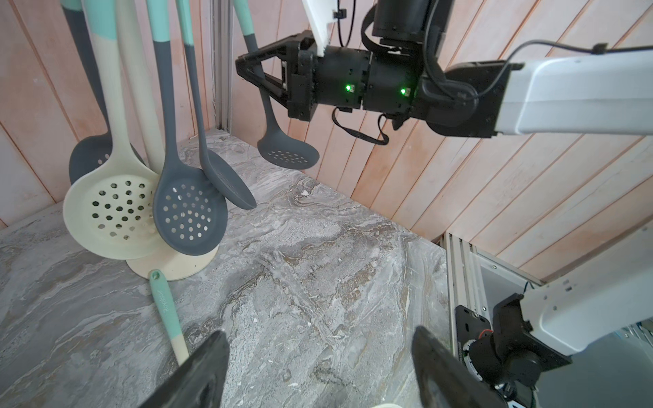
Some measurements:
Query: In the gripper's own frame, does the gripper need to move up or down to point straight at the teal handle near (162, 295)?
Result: down
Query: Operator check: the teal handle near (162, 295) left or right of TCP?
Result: left
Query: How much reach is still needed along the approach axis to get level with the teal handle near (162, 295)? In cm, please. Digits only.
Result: 17.5
